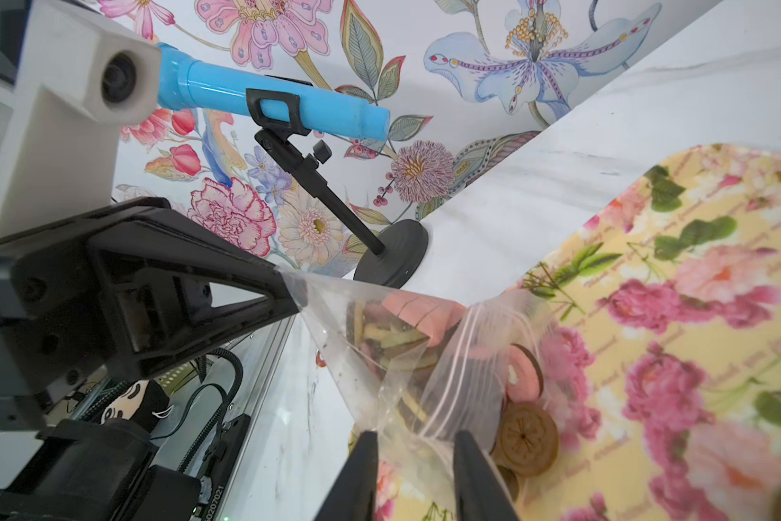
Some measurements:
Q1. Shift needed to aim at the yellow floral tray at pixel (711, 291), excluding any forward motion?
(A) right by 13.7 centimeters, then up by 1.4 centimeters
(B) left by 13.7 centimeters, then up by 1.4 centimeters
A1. A

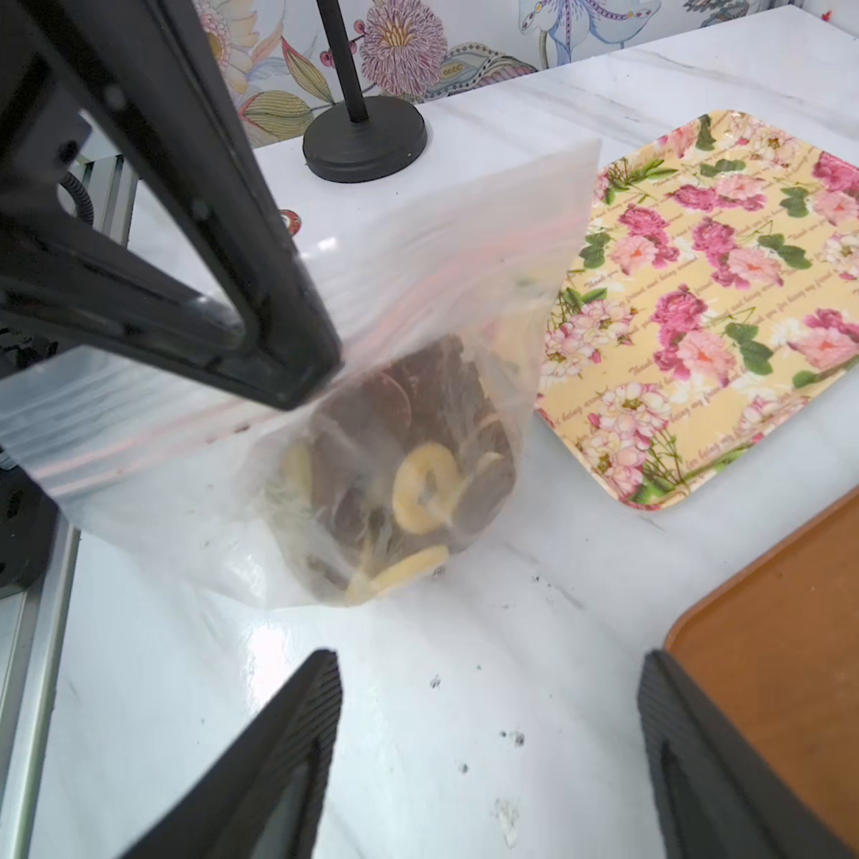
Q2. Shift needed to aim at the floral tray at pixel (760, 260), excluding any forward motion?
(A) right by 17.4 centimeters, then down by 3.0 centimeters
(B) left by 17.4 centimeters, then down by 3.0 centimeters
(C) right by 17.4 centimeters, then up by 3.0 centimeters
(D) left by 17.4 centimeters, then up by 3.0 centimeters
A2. C

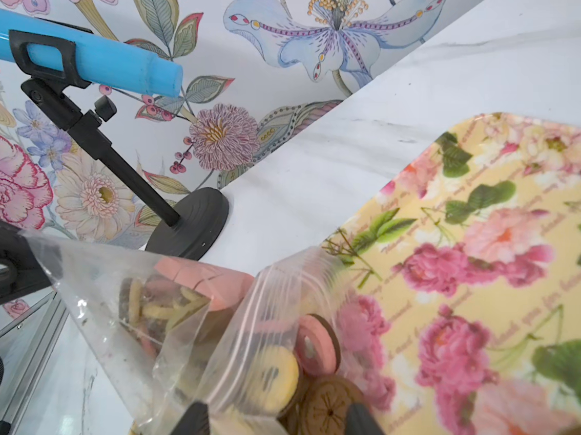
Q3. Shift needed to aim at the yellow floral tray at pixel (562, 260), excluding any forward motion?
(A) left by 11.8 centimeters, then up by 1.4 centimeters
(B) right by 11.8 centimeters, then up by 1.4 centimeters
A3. B

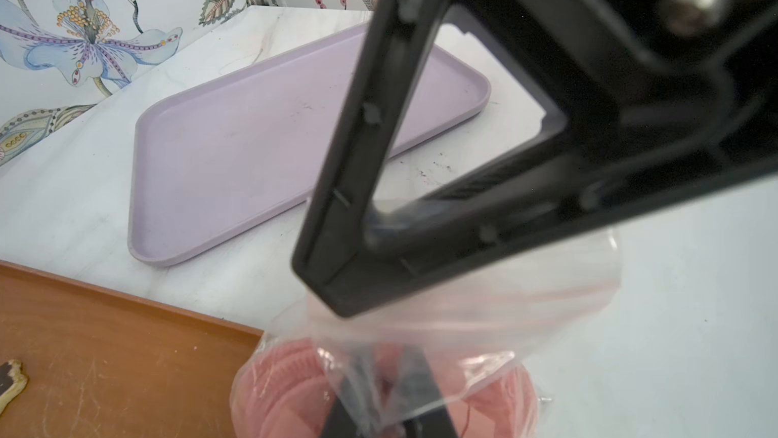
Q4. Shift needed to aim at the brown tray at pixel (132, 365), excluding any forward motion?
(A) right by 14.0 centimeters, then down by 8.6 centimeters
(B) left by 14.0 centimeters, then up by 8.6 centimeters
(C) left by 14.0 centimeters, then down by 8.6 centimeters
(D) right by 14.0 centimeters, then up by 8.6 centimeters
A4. C

